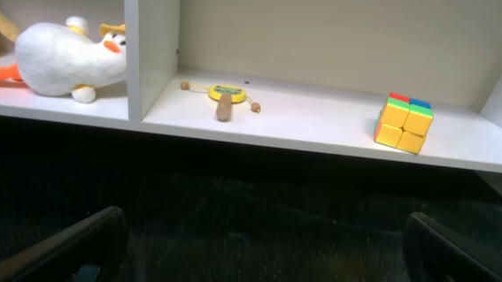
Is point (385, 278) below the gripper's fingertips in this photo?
Yes.

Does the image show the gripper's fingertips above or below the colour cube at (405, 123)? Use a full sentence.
The gripper's fingertips appear below the colour cube at (405, 123) in the image.

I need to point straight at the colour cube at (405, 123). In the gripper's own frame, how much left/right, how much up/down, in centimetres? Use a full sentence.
To line the gripper up with the colour cube at (405, 123) in its own frame, it should move 15 centimetres to the right and 7 centimetres down.

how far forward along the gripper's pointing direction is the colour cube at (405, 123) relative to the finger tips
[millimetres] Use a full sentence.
Along the tool axis, the colour cube at (405, 123) sits beyond the tool tip by 210 millimetres.

